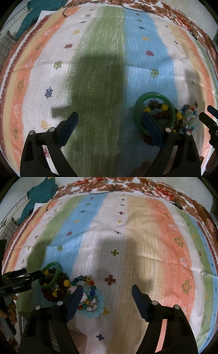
deeper object, pixel (73,234) vs the cloth at (136,244) ... Pixel (73,234)
deeper object, pixel (156,263) vs pixel (78,247) ... Pixel (78,247)
sensor-to-pixel (88,254) distance ... 18 cm
closer to viewer pixel (130,274) vs pixel (127,228) ... Pixel (130,274)
depth to pixel (106,276) ... 16 cm
